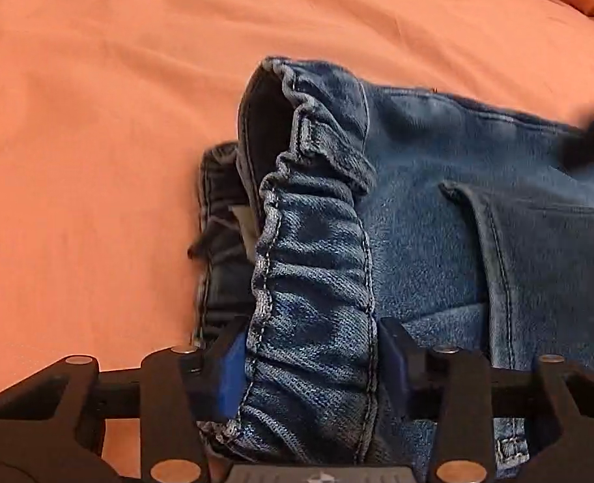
Query: What's the straight distance from the elastic waistband @ (311, 249) over to the spot at (340, 92)?
Result: 69 millimetres
Query: Can you see the bed? Reply YES or NO.
Result: YES
Query: Tell me the distance from the viewpoint to the spot at (45, 425).
Result: 69 millimetres
